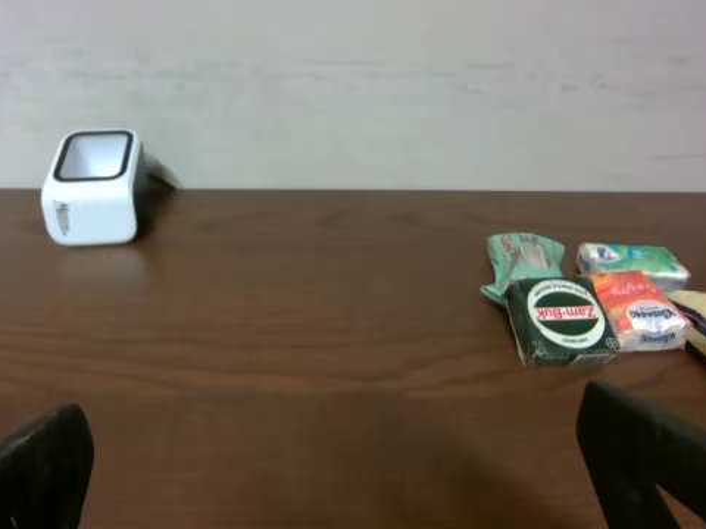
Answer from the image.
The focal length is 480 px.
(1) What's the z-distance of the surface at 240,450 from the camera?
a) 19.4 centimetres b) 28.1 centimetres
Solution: b)
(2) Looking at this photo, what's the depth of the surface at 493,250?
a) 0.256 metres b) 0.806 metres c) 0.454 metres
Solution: c)
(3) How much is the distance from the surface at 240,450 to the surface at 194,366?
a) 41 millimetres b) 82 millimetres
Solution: b)
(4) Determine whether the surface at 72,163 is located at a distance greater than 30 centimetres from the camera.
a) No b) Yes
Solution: b)
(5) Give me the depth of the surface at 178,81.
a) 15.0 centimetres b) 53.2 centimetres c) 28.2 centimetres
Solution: b)
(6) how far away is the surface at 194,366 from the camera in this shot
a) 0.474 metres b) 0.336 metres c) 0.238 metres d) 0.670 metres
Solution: b)
